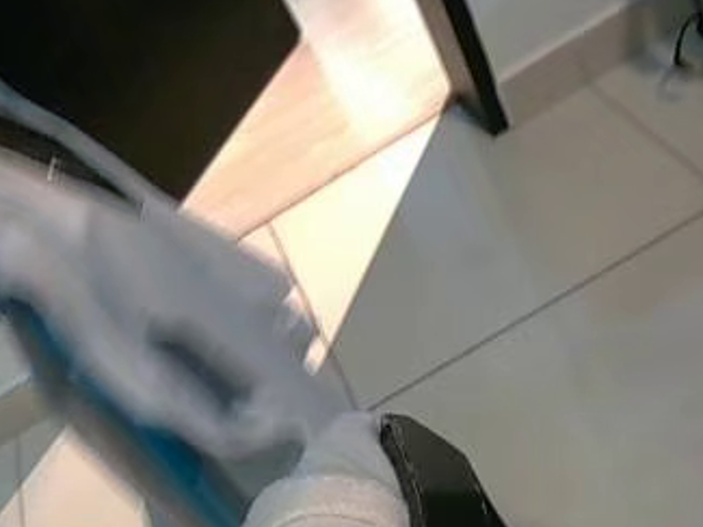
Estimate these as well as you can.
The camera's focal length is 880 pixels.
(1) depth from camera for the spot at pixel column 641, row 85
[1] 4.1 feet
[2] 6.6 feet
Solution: [1] 4.1 feet
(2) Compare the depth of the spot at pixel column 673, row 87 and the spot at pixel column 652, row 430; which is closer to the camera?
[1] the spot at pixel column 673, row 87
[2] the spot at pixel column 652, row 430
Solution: [2] the spot at pixel column 652, row 430
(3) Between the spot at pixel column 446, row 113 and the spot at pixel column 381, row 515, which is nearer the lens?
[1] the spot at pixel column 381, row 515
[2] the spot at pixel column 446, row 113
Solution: [1] the spot at pixel column 381, row 515
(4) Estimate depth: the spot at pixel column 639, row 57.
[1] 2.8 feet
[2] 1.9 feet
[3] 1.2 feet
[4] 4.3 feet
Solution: [4] 4.3 feet
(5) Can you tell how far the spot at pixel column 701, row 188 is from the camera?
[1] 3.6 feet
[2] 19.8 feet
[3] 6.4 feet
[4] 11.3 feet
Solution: [1] 3.6 feet
